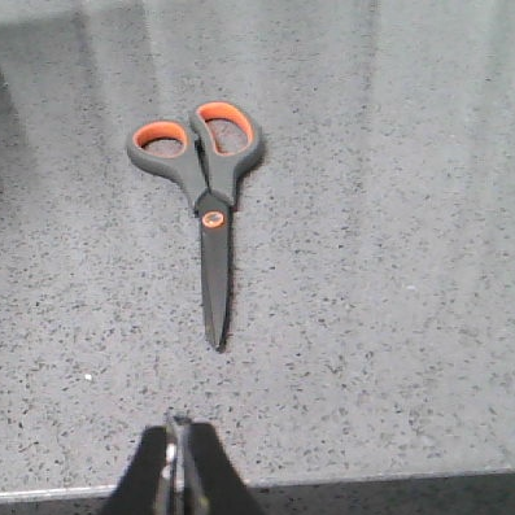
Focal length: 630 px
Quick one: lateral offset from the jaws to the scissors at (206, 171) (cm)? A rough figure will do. Close to 2 cm to the right.
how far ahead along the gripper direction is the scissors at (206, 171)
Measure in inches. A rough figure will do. 10 in along the approach axis.
